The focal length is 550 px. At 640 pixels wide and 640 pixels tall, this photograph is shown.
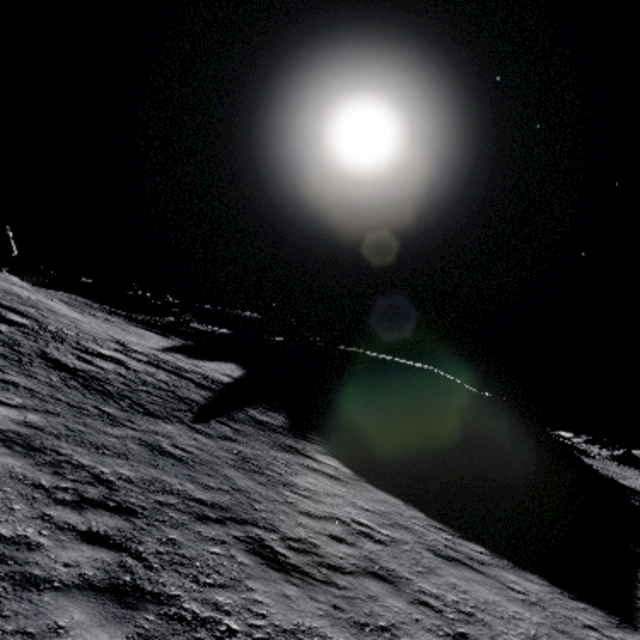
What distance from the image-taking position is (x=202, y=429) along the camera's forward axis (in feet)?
46.4

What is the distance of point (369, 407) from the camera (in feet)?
96.1

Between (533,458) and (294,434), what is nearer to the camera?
(294,434)

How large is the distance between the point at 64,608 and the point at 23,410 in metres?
6.32

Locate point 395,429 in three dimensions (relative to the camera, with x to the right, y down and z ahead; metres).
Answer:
(3.73, 5.18, 25.95)

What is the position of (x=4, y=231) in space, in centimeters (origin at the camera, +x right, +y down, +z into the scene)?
(-2307, -666, 4358)

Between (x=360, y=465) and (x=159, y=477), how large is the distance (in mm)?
7622

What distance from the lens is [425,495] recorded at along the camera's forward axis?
1512 cm

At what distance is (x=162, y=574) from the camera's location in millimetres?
6770

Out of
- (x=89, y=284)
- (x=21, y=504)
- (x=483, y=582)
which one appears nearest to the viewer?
(x=21, y=504)

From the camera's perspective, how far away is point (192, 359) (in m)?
26.2

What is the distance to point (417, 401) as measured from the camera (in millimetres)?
31384

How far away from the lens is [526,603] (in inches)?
374

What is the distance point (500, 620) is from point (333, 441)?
1028 cm

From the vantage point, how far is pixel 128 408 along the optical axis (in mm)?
13722

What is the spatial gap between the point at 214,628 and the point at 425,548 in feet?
19.0

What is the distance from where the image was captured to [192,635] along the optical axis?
5.77 m

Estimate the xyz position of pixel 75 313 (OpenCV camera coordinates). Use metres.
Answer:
(-11.87, -0.37, 29.02)

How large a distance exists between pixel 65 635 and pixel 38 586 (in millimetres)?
796

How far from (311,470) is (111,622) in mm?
8383

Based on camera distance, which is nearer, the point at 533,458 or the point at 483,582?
the point at 483,582

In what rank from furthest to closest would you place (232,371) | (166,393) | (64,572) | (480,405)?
(480,405) > (232,371) > (166,393) > (64,572)

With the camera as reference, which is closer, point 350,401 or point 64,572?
point 64,572
